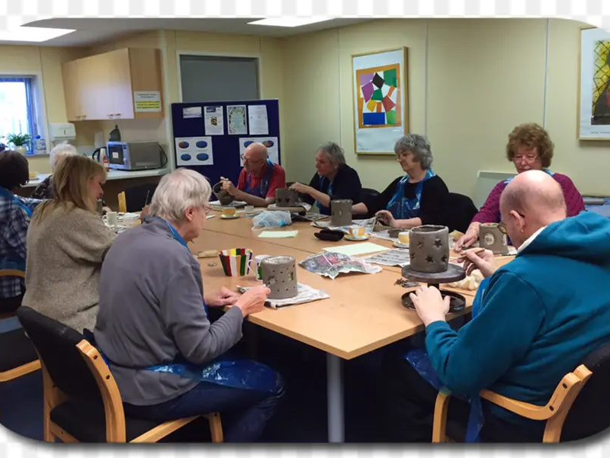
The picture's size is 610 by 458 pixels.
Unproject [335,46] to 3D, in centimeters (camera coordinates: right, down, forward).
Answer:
(29, -172, 552)

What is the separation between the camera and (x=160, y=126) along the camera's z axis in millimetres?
6068

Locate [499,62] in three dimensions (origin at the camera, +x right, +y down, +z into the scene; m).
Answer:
(1.42, -1.22, 4.30)

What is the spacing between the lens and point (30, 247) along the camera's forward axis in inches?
83.0

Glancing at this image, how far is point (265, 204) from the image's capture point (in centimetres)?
411

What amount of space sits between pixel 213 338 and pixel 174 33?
4744mm

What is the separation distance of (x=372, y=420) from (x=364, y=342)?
3.14 ft

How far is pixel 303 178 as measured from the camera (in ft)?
20.7

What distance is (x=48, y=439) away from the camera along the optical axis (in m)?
1.82

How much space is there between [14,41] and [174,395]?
5732mm

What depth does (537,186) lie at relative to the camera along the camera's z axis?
1479 mm

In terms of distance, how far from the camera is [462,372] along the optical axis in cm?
146

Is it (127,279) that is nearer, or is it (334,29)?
(127,279)

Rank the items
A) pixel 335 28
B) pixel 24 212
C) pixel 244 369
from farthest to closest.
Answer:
1. pixel 335 28
2. pixel 24 212
3. pixel 244 369

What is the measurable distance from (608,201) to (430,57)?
187cm

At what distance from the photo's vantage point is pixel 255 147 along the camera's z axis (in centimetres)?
430

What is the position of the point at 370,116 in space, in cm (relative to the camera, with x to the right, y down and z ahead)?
(60, -102, 533)

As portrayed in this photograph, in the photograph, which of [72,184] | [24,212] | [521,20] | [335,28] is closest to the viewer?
[72,184]

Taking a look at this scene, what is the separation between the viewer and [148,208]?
73.5 inches

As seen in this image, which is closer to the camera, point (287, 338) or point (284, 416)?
point (284, 416)

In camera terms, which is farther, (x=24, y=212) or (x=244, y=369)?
(x=24, y=212)

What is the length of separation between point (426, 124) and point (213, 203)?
1903mm

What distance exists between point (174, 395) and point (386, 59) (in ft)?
13.3
